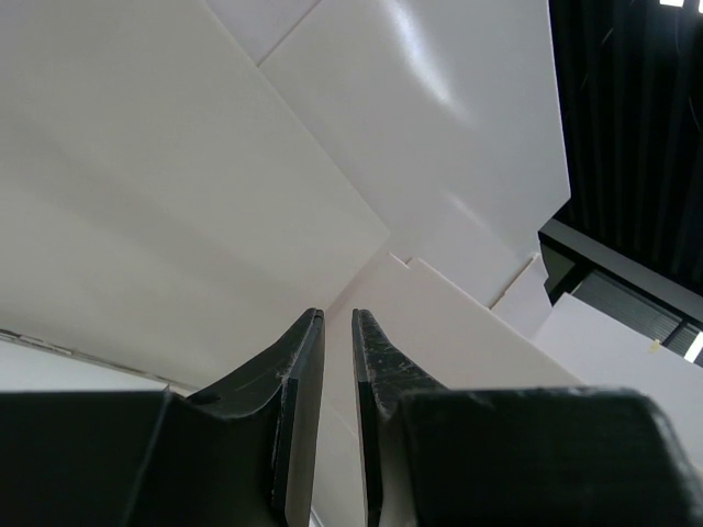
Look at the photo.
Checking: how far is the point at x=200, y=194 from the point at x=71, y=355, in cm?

Roughly 34.5 cm.

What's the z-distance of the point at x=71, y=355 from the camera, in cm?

Roughly 71.5 cm.

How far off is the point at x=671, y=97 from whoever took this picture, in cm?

Roughly 211.9 cm.

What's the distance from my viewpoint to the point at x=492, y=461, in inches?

Roughly 1.2 in.

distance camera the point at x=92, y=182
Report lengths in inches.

Roughly 24.0 in.

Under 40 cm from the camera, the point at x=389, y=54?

No.

